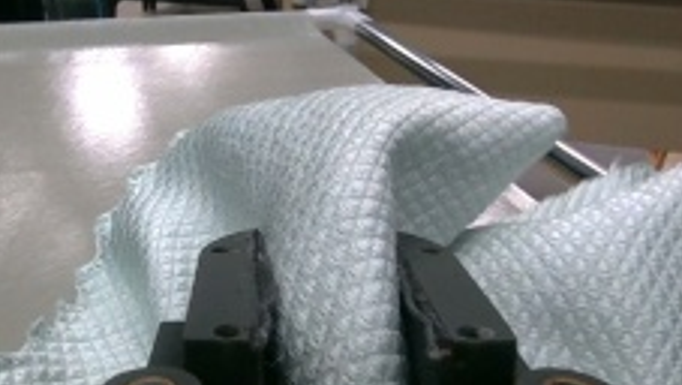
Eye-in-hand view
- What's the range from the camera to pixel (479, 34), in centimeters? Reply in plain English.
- The camera is separated from pixel (479, 34) by 152 cm.
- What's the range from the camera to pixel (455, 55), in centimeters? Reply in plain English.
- The camera is separated from pixel (455, 55) by 154 cm.
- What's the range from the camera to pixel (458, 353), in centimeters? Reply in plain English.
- The camera is separated from pixel (458, 353) by 7 cm.
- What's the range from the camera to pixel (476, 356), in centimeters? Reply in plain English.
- The camera is separated from pixel (476, 356) by 7 cm.
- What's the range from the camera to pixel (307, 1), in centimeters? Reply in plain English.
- The camera is separated from pixel (307, 1) by 153 cm.
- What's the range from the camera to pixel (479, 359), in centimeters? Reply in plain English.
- The camera is separated from pixel (479, 359) by 7 cm.
